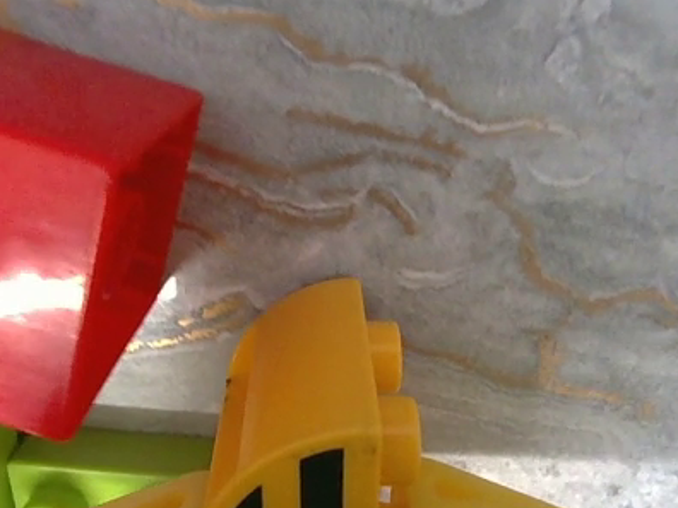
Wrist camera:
camera to the yellow brick located at (x=295, y=366) distance pls
In cm, please.
7.8 centimeters
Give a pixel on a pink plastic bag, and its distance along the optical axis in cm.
This photo doesn't show any pink plastic bag.
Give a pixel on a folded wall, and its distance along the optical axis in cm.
The camera can't see the folded wall from here.
